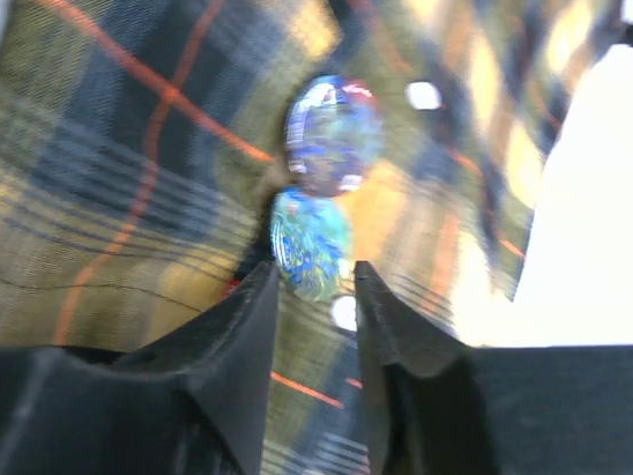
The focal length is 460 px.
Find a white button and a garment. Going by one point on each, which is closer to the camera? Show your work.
White button: pixel (344, 305), depth ≈ 16.8 cm
Garment: pixel (124, 167), depth ≈ 12.4 cm
Comparison: 12.4 < 16.8
Closer: garment
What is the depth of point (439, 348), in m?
0.08
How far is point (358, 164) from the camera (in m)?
0.17
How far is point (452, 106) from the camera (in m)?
0.26
